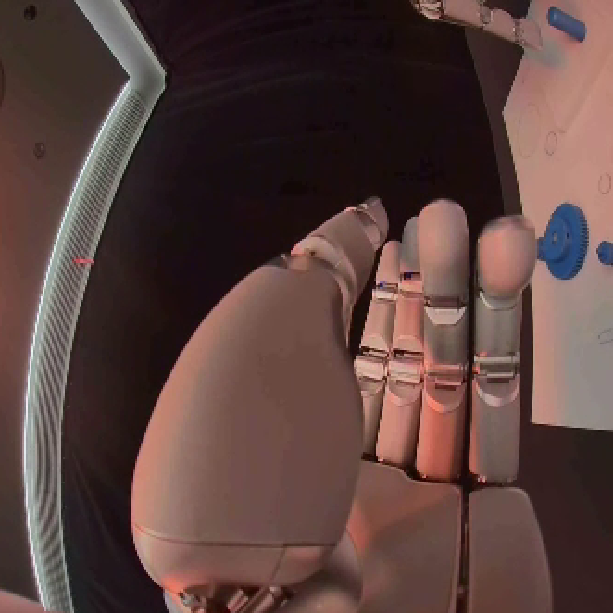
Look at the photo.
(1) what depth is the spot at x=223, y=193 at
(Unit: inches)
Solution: 36.8 inches
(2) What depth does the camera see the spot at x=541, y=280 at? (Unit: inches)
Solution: 8.4 inches
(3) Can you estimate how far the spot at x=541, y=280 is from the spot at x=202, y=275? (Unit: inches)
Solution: 36.7 inches
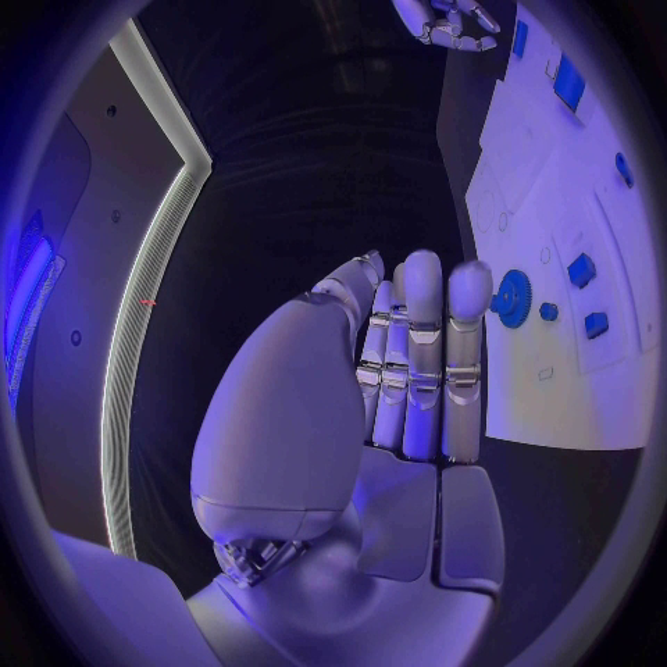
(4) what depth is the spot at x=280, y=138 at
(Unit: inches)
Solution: 45.0 inches
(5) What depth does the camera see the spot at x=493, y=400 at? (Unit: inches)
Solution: 8.8 inches
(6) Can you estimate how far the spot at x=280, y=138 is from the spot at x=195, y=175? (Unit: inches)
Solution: 36.1 inches
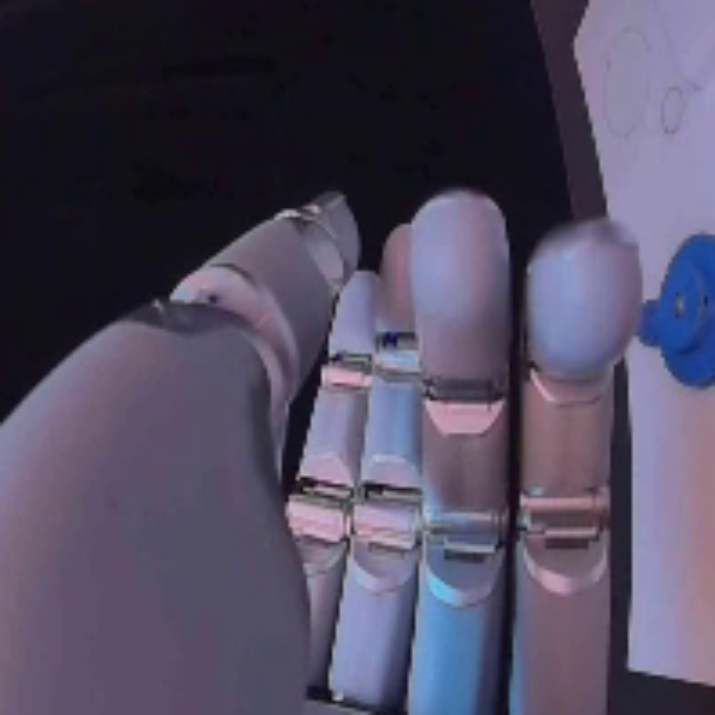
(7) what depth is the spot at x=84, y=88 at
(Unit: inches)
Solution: 33.6 inches
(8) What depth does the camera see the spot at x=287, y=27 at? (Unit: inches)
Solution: 34.3 inches
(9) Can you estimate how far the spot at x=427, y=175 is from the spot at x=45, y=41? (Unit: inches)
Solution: 35.8 inches
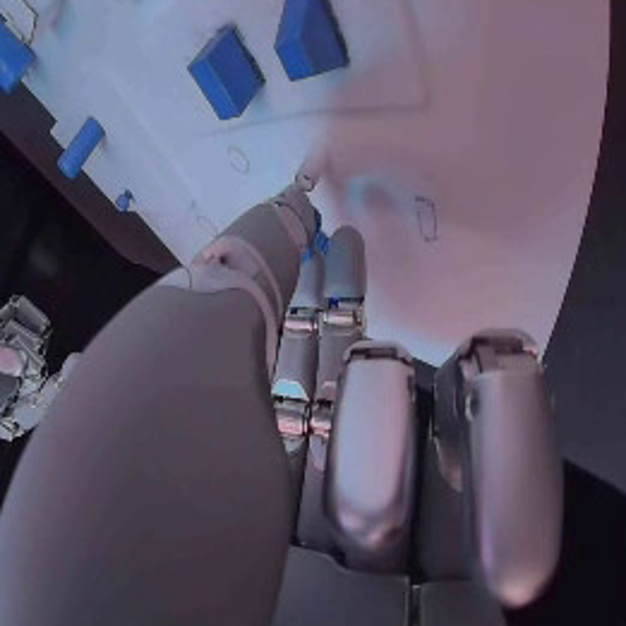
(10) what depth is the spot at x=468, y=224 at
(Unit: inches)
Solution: 5.0 inches
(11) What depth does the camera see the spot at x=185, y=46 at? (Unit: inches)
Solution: 4.5 inches
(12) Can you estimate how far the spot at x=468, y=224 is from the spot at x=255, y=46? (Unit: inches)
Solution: 3.8 inches
